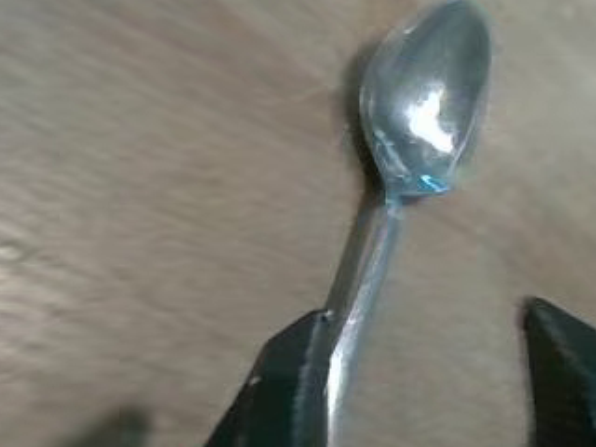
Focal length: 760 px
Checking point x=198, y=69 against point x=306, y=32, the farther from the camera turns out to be point x=306, y=32.
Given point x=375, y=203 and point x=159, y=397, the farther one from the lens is point x=375, y=203.
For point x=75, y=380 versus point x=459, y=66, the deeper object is point x=459, y=66.
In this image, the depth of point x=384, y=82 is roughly 17.0 centimetres.
